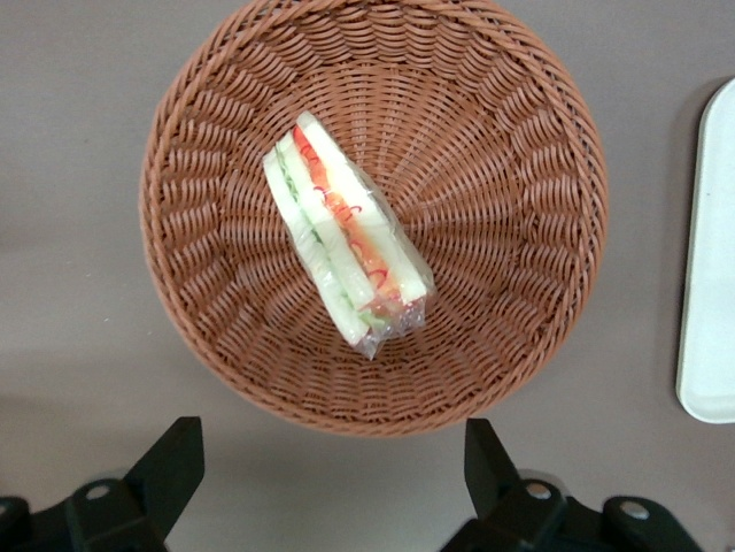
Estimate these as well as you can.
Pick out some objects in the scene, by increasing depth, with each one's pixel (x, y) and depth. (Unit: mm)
- wrapped sandwich: [373, 285], 218 mm
- brown wicker basket: [486, 150], 301 mm
- white plastic tray: [706, 360], 354 mm

